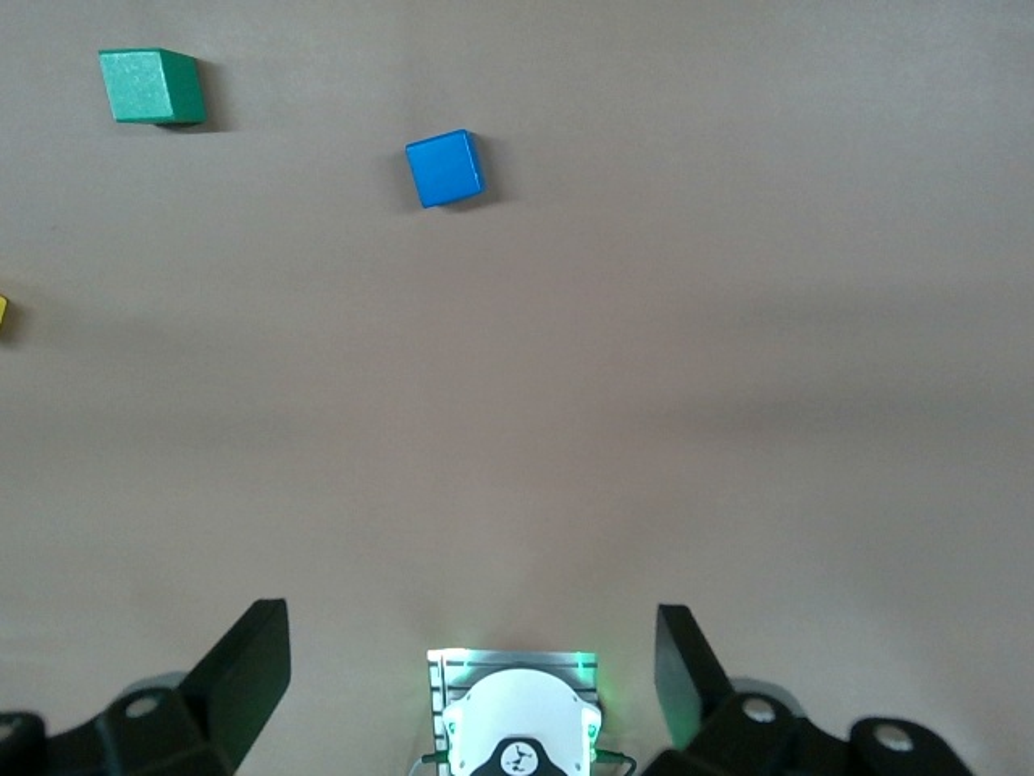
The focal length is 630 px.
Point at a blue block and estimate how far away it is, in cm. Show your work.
Position in the image: (443, 162)
Endpoints: (437, 136), (455, 199)
Size in pixels = √((455 − 437)² + (199 − 136)²) = 66 px
Physical size ≈ 4.9 cm
Distance = focal length × physical size ÷ size in pixels = 630 × 4.9 ÷ 66 = 46.8 cm
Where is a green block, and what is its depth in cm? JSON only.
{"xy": [152, 84], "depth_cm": 46.6}
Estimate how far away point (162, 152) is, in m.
0.534
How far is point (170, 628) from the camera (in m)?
0.717
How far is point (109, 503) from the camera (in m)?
0.660
